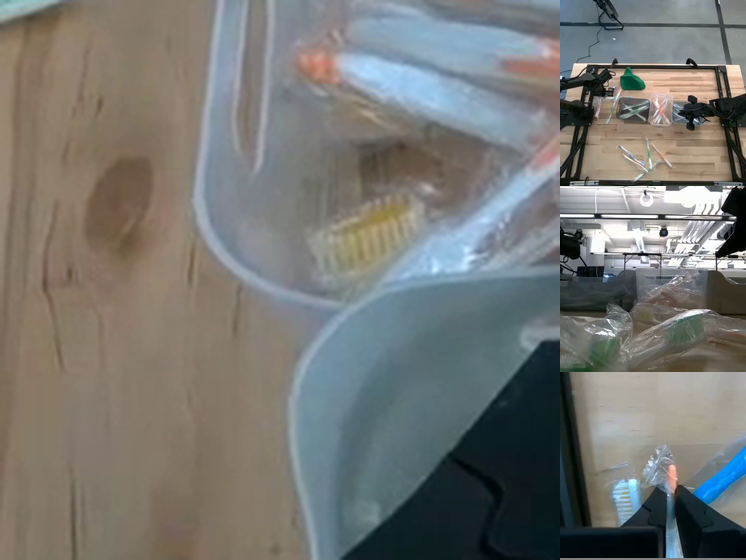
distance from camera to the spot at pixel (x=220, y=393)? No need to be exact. 24 cm
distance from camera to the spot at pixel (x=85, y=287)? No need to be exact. 26 cm
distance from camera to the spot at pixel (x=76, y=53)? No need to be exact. 29 cm
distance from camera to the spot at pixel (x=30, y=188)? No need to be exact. 27 cm
